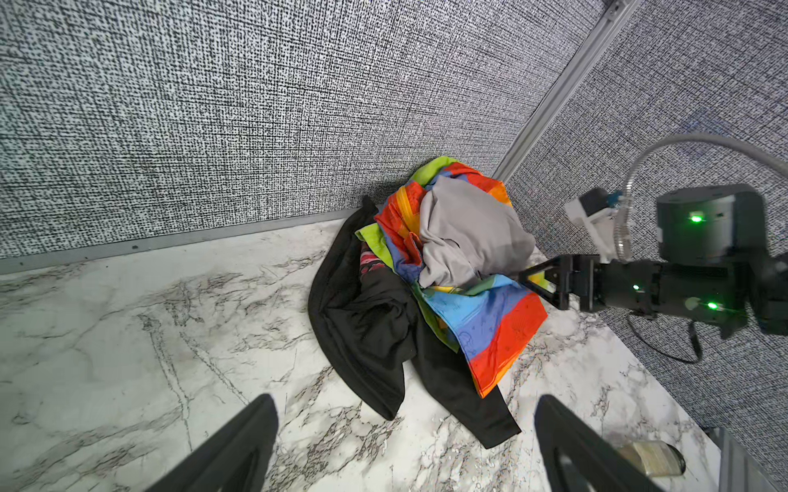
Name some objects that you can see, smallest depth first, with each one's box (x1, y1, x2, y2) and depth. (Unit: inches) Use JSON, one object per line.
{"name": "black cloth garment", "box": [308, 197, 520, 449], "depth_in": 13.7}
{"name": "rainbow striped cloth", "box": [370, 157, 547, 397], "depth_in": 14.3}
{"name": "gray cloth", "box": [419, 176, 535, 288], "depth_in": 15.8}

